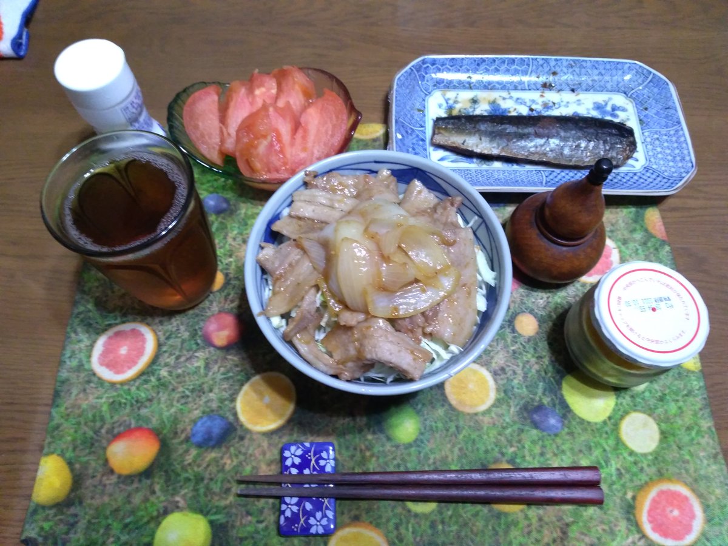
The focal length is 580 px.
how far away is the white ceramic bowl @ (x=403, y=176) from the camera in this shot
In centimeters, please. 35.4 cm
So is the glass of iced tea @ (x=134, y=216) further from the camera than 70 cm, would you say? no
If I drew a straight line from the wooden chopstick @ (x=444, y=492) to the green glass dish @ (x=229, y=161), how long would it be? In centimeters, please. 27.2 cm
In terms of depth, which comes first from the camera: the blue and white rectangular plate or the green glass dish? the green glass dish
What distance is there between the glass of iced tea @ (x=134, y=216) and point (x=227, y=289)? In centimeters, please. 8.3 cm
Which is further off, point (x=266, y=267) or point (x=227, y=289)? point (x=227, y=289)
